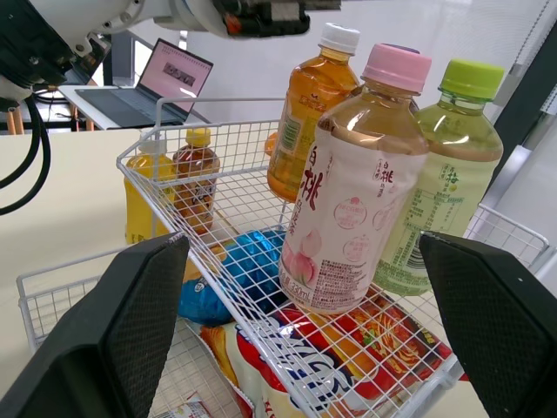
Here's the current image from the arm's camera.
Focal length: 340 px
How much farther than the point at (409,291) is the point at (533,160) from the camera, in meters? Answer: about 0.398 meters
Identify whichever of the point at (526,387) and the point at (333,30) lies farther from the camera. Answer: the point at (333,30)
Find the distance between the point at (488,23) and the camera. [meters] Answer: about 0.646 meters
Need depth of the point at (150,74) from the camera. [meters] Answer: about 1.287 meters
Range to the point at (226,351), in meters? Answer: about 0.286 meters
